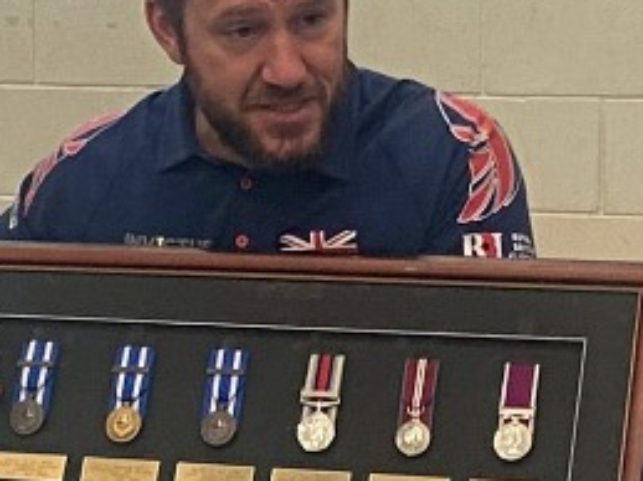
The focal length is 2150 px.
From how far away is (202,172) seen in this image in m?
2.21

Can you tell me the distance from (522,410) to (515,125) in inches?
131

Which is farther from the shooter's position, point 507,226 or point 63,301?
point 507,226

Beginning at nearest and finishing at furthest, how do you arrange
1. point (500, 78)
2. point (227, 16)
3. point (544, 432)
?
point (544, 432), point (227, 16), point (500, 78)

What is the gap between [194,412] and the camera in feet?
5.70

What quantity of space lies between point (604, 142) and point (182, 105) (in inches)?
110

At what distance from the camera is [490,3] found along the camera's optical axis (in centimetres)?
493

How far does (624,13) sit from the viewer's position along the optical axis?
4.88m

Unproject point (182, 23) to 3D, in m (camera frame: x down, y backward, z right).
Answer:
(-0.22, -2.14, -0.14)

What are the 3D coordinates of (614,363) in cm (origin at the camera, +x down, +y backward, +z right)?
(10, -168, 23)

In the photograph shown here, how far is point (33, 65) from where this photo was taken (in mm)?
5124

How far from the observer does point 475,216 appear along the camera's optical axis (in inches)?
84.9

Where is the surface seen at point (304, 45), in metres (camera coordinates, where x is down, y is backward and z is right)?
(-0.18, -2.03, -0.02)

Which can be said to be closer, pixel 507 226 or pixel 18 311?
pixel 18 311

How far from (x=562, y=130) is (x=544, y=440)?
3324 mm

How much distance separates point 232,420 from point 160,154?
0.58m

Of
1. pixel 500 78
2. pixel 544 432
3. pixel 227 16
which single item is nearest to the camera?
pixel 544 432

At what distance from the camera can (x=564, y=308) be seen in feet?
5.61

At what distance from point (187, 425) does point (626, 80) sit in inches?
130

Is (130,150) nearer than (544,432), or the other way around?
(544,432)

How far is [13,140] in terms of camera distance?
5.16 metres

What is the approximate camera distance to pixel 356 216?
7.15 feet

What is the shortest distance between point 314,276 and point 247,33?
0.36 meters
